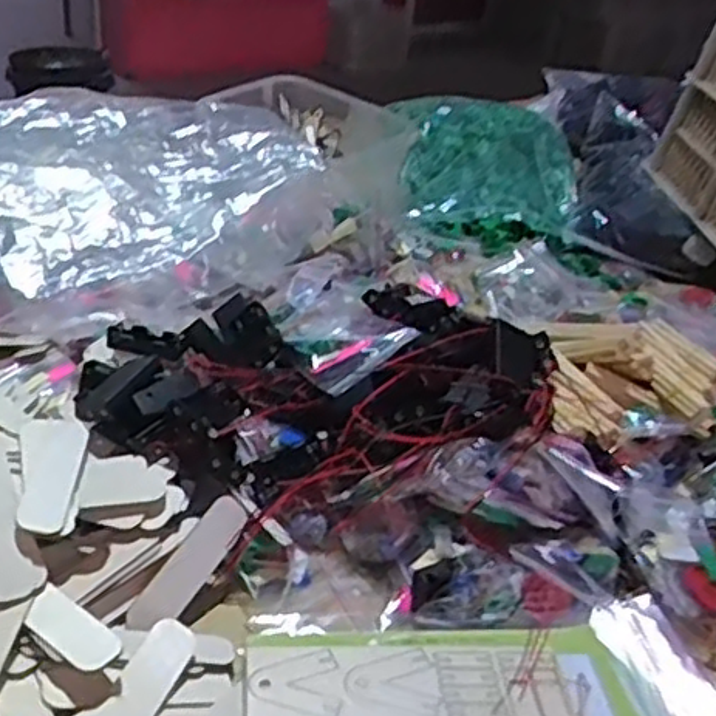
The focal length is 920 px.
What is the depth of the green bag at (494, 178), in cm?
119.7
